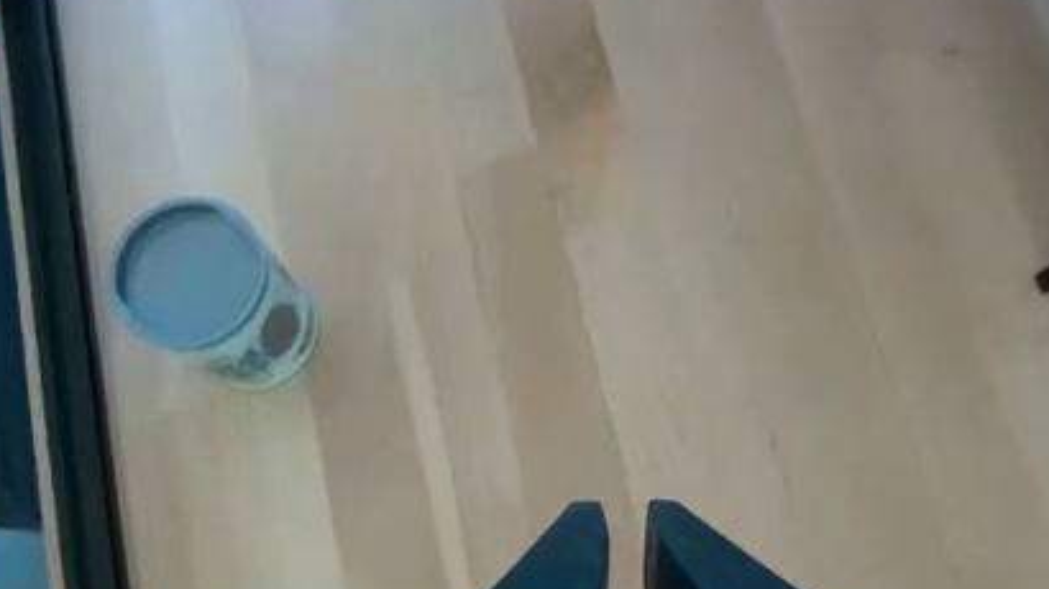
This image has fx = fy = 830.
1. To pick up the white-topped can seen at column 211, row 295, how wide is it across?
Options: 8.1 inches | 2.4 inches | 4.4 inches | 1.3 inches
2.4 inches
2. Whats the length of the white-topped can seen at column 211, row 295
Options: 8.5 inches | 5.7 inches | 3.8 inches | 2.5 inches
3.8 inches
3. How far does the camera sit from the white-topped can seen at column 211, row 295?
Options: 83.3 inches | 24.6 inches | 13.4 inches | 45.3 inches
13.4 inches
